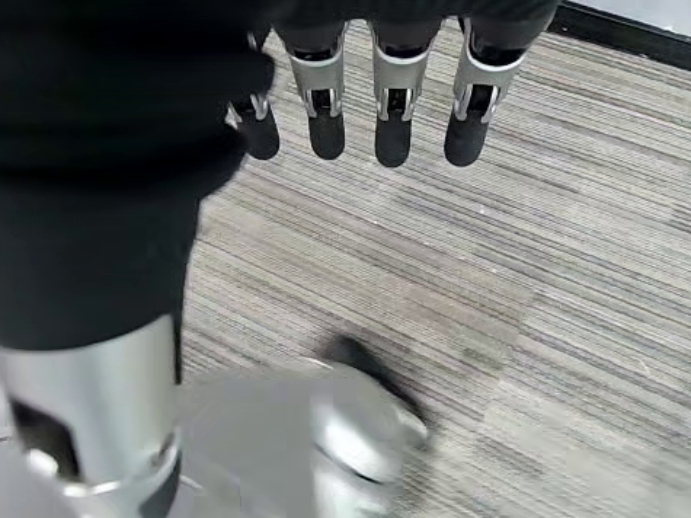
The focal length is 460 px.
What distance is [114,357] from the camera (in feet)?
0.239

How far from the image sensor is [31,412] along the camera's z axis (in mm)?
75

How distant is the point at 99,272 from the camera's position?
0.066 meters

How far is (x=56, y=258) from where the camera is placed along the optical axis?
0.063m

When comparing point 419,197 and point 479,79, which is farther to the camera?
point 419,197

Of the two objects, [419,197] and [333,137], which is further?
[419,197]

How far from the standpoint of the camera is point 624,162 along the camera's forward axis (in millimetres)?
606

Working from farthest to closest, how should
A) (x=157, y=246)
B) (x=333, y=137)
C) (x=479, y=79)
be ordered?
(x=333, y=137) > (x=479, y=79) > (x=157, y=246)

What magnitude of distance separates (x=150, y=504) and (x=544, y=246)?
0.596 m

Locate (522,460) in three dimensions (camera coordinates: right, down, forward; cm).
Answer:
(21.6, 24.6, 55.6)

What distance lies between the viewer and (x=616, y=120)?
619 mm

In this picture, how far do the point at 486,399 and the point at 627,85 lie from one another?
18.39 inches

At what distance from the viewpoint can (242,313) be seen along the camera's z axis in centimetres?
65.9

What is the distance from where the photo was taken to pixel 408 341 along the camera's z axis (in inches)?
23.91

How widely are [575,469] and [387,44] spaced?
22.68 inches

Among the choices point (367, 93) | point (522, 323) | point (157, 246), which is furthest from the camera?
point (367, 93)

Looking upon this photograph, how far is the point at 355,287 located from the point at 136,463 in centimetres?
55.3

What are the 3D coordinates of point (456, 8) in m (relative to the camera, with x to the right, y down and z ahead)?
(0.020, -0.046, 0.086)

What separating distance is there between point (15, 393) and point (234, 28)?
65 millimetres

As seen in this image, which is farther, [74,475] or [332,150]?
[332,150]

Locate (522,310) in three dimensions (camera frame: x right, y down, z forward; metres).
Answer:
(0.229, 0.067, 0.590)

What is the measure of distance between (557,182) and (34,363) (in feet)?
2.135

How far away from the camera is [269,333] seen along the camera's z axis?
644mm
